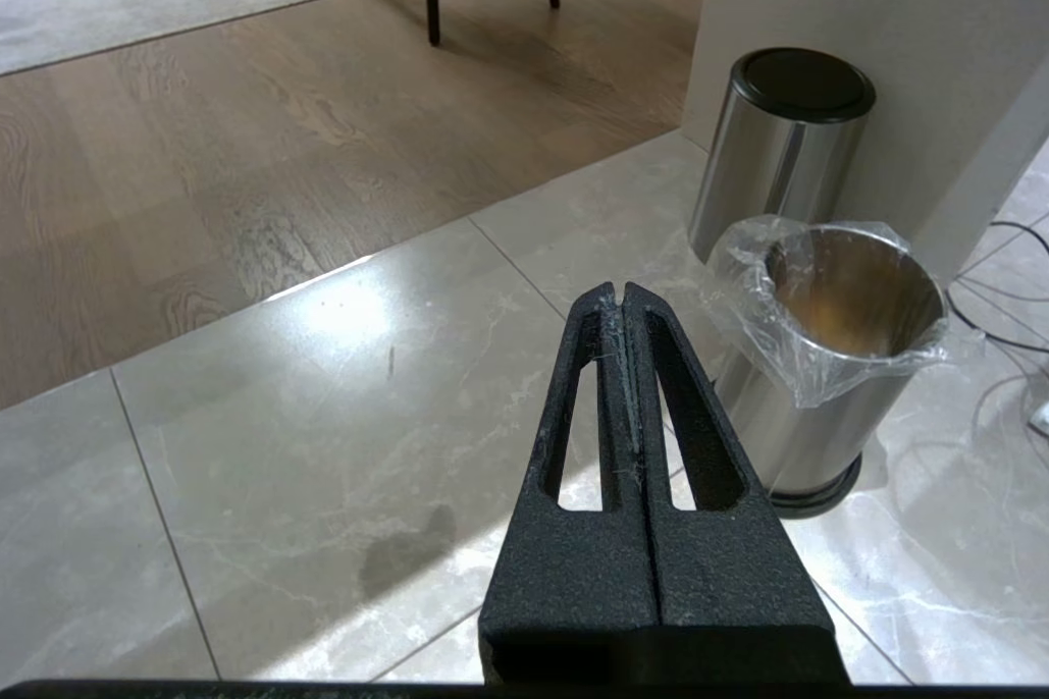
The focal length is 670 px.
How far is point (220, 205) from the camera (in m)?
1.23
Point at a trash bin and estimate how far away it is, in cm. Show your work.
Pixel: (799, 99)
Opposite edges: (712, 143), (841, 179)
Apparent size = √((841 - 712)² + (179 - 143)²) = 134 px
True size ≈ 19.5 cm
Depth = focal length × true size / apparent size = 670 × 19.5 / 134 = 97.5 cm
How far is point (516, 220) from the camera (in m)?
1.22
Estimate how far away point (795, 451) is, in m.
0.76
